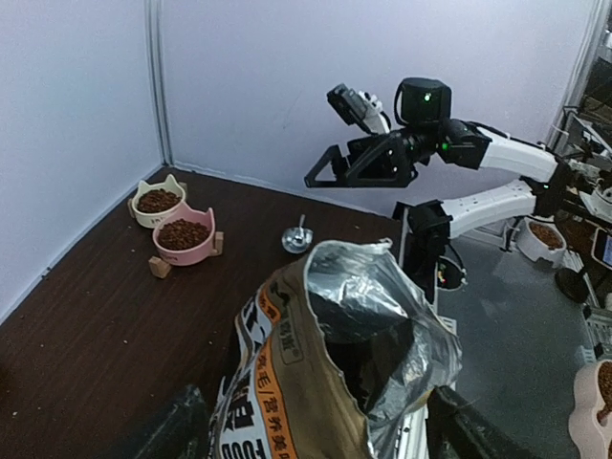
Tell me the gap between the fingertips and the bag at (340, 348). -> The fingertips are 25.5 centimeters from the bag at (340, 348).
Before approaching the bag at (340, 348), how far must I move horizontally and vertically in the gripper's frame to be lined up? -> Aligning the claw with the bag at (340, 348) in the gripper's frame takes 2.6 centimeters to the right and 16.2 centimeters down.
